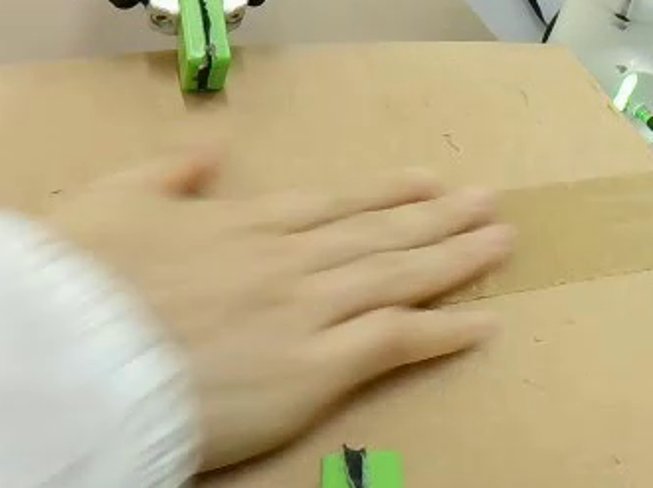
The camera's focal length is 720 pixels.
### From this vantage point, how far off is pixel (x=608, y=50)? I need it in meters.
0.658 meters

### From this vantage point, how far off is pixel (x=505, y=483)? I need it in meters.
0.174 meters

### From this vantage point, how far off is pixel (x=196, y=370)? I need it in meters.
0.163 meters

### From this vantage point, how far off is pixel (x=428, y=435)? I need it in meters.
0.182 meters

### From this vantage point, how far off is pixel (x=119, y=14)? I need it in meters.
0.528 meters

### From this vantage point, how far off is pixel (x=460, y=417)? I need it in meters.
0.187 meters

